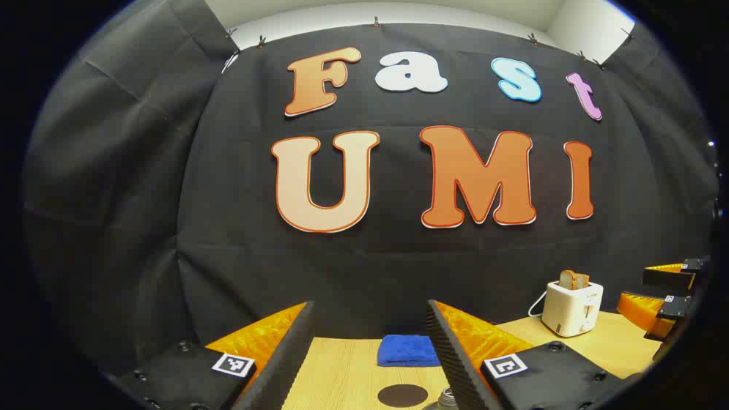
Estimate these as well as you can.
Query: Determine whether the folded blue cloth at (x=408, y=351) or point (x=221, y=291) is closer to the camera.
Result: folded blue cloth at (x=408, y=351)
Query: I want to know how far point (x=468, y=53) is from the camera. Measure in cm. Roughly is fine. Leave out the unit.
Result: 55
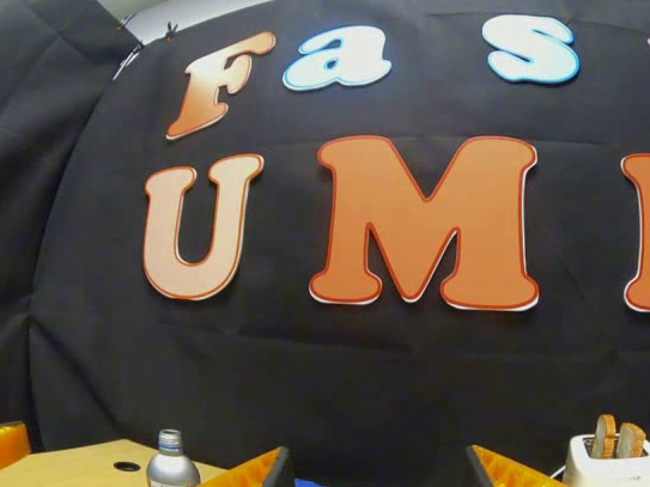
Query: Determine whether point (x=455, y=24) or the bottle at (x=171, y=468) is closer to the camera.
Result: bottle at (x=171, y=468)
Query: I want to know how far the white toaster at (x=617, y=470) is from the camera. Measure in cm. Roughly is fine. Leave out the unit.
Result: 27
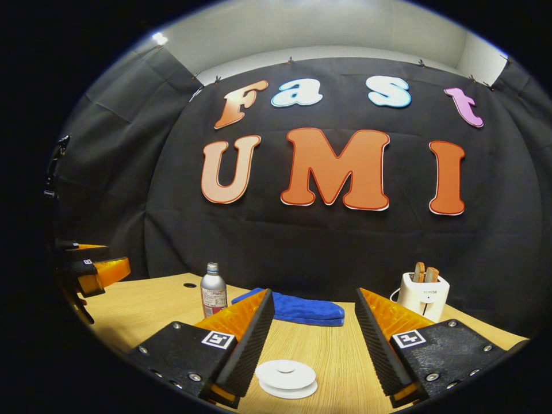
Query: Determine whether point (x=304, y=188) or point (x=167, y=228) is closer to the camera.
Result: point (x=304, y=188)
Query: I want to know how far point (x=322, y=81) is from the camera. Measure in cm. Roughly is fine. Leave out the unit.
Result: 71
